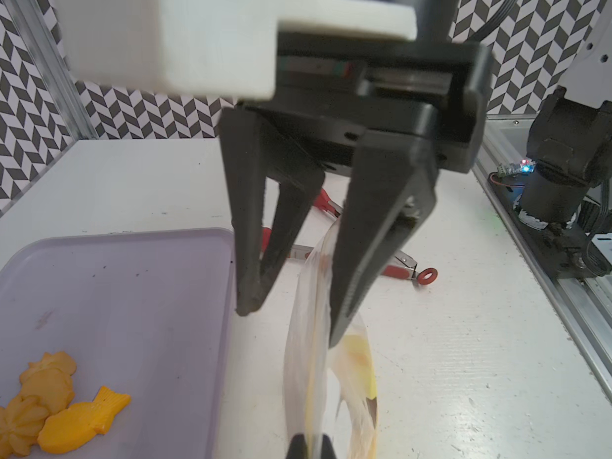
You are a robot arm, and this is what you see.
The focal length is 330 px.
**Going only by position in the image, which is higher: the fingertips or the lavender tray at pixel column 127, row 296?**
the lavender tray at pixel column 127, row 296

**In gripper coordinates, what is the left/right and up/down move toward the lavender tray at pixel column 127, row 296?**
17.4 cm left, 11.9 cm down

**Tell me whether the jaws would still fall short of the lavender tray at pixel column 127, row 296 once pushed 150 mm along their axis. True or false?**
true

